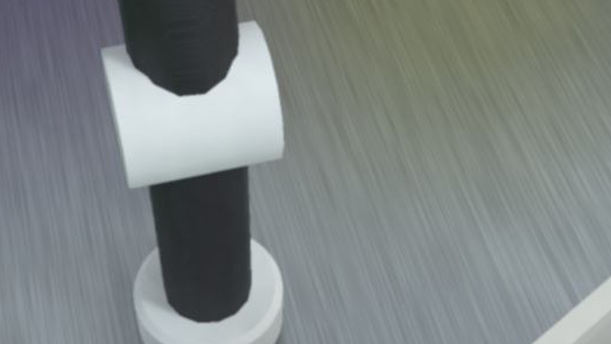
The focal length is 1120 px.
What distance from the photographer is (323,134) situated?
72.0 centimetres

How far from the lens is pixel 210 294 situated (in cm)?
57.0

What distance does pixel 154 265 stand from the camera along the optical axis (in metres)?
0.614

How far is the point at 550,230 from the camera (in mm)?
677

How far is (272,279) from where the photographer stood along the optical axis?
2.001ft

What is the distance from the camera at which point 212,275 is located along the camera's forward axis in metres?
0.556

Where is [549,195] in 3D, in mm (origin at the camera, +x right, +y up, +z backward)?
(151, -14, -694)

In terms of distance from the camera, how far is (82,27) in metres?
0.775

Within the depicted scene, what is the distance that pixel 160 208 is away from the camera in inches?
20.58

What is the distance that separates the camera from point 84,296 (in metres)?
0.641

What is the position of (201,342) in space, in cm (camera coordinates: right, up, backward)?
(-5.5, -9.0, -58.5)
